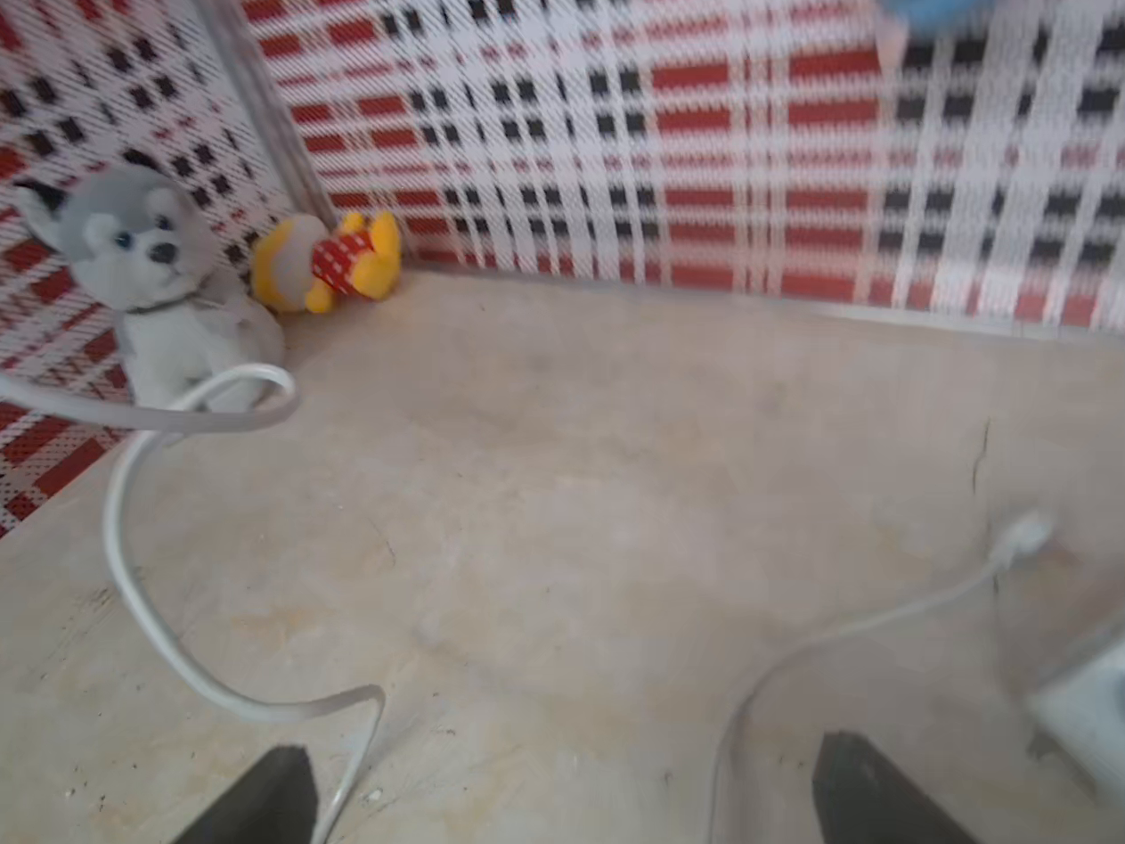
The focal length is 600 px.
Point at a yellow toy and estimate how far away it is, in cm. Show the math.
Pixel: (307, 264)
Opposite edges: (252, 266), (400, 260)
Apparent span = √((400 − 252)² + (266 − 260)²) = 148 px
Physical span ≈ 17.4 cm
Depth = focal length × physical span ÷ apparent span = 600 × 17.4 ÷ 148 = 70.5 cm
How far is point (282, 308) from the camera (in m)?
0.728
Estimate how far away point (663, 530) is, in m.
0.402
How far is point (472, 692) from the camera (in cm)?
35.2
